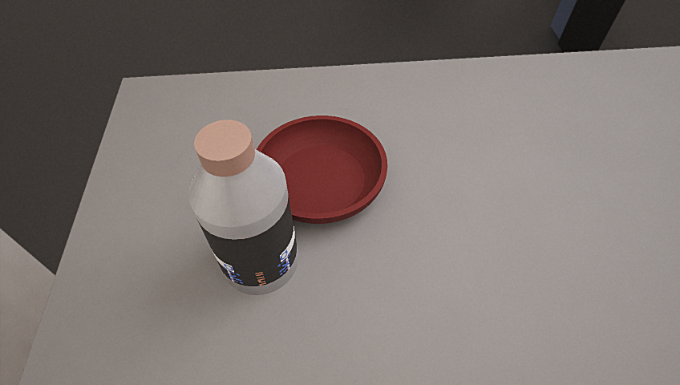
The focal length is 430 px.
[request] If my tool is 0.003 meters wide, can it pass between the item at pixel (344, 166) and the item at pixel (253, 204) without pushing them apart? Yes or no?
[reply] Yes.
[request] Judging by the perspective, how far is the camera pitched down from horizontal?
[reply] Roughly 53 degrees.
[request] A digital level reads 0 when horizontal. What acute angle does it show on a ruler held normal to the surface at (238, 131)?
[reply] Roughly 90 degrees.
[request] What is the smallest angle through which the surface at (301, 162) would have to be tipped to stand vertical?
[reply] Roughly 90 degrees.
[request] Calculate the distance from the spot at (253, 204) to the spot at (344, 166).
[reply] Roughly 0.158 meters.
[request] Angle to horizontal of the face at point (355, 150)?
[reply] Roughly 38 degrees.
